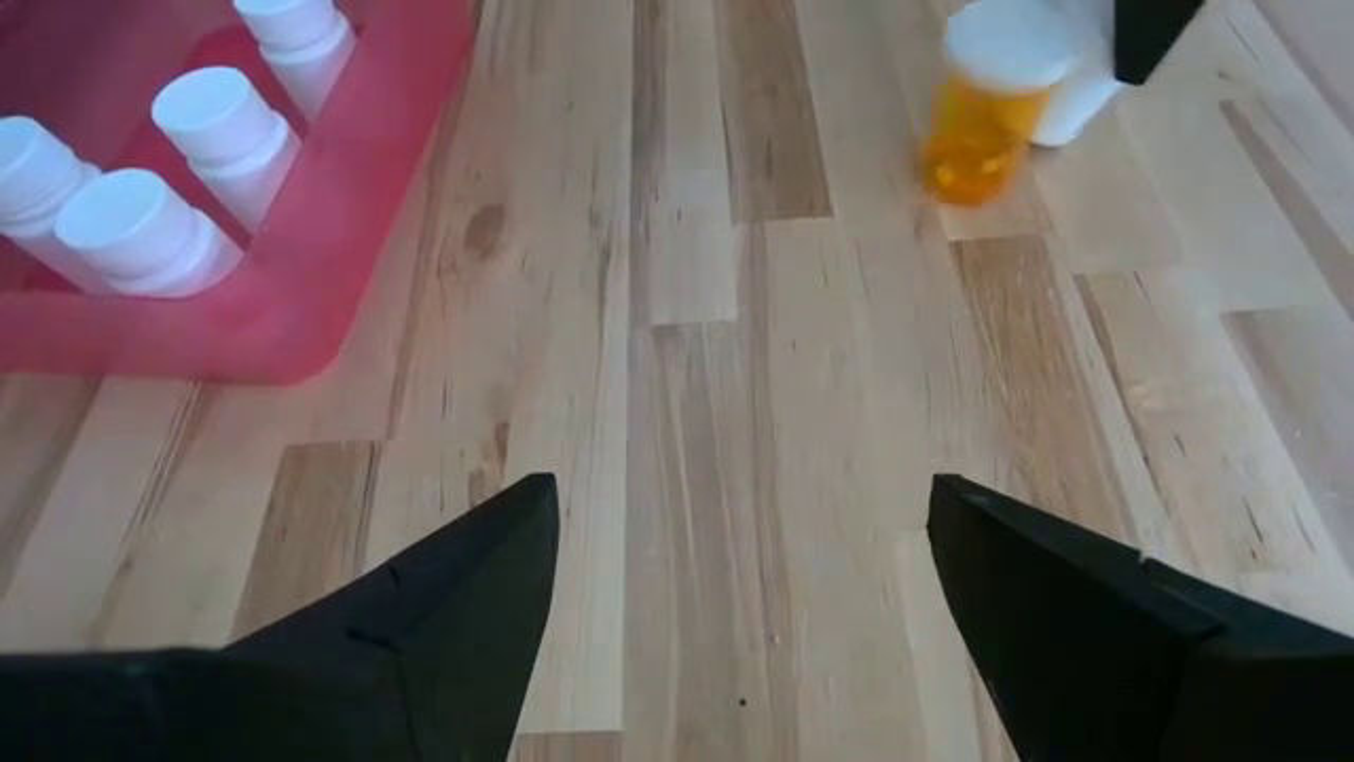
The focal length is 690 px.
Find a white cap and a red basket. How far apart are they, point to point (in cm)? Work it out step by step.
White cap: at (214, 117), depth ≈ 24.9 cm
Red basket: at (92, 51), depth ≈ 35.2 cm
Offset across the image ≈ 15.4 cm
Depth offset = 35.2 − 24.9 = 10.3 cm
Straight-line distance = √(offset across the image² + depth offset²) = √(15.4² + 10.3²) = 18.5 cm
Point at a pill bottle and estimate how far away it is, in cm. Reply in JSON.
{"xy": [1012, 49], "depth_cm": 24.1}
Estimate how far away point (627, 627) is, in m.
0.217
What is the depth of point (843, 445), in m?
0.241
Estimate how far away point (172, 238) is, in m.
0.235
